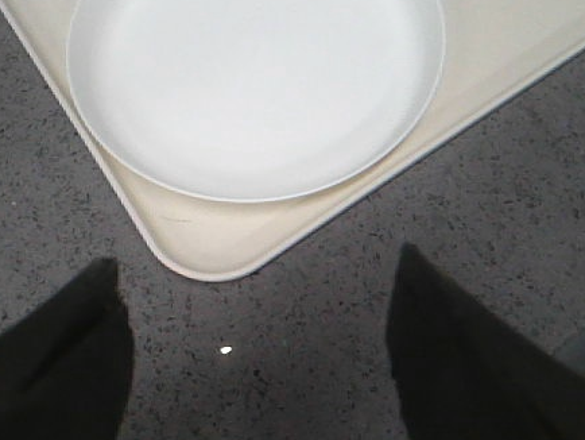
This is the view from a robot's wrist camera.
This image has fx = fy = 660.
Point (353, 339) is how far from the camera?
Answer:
275 millimeters
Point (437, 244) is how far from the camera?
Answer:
288 millimeters
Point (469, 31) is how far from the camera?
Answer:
329 millimeters
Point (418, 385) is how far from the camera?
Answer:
108 millimeters
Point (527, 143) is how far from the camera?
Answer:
305 millimeters
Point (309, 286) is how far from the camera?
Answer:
283 millimeters
